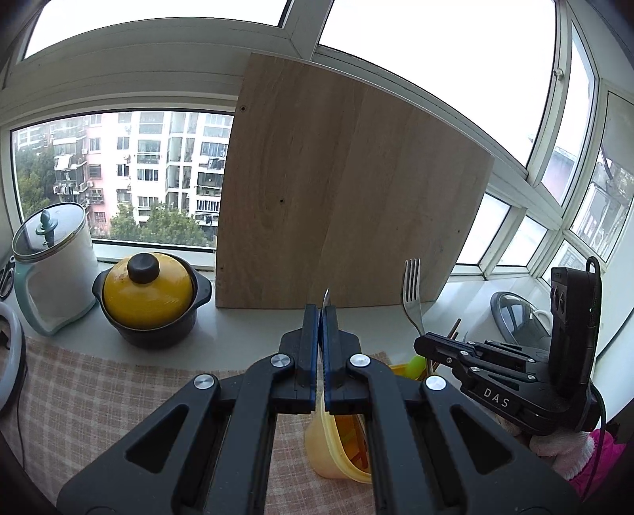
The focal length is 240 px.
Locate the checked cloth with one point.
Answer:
(87,400)

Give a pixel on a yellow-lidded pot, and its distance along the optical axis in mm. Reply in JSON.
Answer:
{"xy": [149, 295], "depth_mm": 265}

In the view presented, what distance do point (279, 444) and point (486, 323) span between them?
432mm

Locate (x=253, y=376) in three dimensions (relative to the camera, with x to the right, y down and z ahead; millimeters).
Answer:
(-21, 41, 70)

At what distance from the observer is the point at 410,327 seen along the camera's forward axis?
1.663ft

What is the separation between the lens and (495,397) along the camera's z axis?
0.097 metres

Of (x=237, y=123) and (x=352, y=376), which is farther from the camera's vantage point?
(x=237, y=123)

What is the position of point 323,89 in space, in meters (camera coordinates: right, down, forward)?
(0.008, -0.225, 0.288)

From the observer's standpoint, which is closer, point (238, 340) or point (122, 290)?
point (122, 290)

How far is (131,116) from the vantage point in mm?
290

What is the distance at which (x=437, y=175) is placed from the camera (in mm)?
417

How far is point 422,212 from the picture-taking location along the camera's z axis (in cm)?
44.7

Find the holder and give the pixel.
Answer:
(329,452)

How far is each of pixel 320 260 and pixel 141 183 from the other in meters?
0.383

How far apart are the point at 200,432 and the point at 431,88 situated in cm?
62.2

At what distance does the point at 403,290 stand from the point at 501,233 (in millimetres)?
855

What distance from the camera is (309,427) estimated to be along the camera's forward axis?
24.8 cm

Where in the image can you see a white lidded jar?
(56, 266)

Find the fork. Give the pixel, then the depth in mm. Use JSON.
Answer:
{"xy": [412, 293], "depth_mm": 212}

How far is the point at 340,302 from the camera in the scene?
49.5 cm

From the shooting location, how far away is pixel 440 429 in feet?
0.153

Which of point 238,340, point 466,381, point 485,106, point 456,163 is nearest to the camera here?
point 466,381
